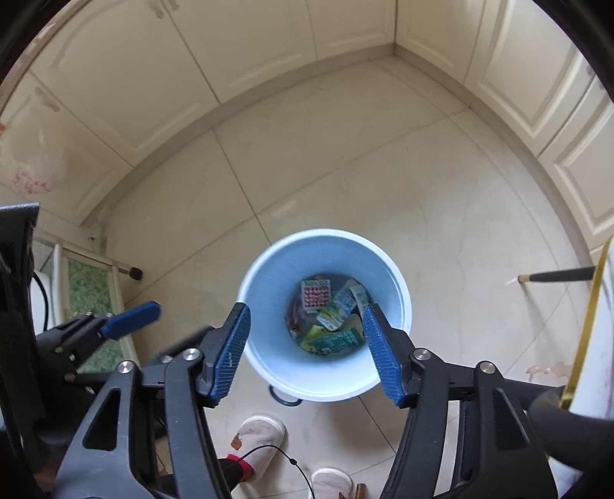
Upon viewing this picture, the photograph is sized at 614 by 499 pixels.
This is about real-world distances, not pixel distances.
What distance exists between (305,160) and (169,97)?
21.55 inches

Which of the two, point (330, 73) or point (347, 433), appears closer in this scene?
point (347, 433)

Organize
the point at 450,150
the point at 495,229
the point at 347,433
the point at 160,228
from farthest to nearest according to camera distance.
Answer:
the point at 160,228 > the point at 450,150 > the point at 495,229 > the point at 347,433

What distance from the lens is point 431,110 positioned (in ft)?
2.344

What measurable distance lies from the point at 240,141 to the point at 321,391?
82.2cm

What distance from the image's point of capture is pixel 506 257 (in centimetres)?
52.6

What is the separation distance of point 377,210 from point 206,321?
0.587 metres

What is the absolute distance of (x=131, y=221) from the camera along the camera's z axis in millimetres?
784

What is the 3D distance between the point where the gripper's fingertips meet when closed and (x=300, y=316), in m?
0.422

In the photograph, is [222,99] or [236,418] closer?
[236,418]

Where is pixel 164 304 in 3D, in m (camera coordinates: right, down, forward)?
(-0.455, 0.185, 0.666)

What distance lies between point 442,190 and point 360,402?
2.117ft

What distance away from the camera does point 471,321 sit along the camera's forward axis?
0.504 meters

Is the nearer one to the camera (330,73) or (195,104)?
(195,104)

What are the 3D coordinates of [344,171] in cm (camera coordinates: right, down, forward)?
(12.6, -23.3, 69.6)

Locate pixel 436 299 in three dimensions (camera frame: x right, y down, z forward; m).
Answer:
(0.348, 0.137, 0.544)

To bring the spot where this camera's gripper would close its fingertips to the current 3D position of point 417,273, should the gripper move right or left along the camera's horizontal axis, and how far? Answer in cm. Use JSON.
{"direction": "right", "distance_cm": 30.0}

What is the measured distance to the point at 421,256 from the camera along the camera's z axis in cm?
58.6

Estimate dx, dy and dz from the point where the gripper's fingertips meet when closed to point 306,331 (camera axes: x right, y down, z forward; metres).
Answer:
(0.005, 0.157, 0.393)

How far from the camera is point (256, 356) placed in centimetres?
32.7

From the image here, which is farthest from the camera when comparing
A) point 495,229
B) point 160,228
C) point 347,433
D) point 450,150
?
point 160,228

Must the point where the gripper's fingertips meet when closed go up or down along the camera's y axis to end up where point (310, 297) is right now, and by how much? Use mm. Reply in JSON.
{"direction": "down", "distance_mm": 78}

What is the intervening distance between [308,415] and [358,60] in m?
1.371

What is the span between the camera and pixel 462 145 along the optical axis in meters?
0.654

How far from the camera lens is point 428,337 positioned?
1.705 feet

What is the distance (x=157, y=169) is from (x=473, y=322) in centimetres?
125.5

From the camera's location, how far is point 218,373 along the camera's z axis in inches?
2.92
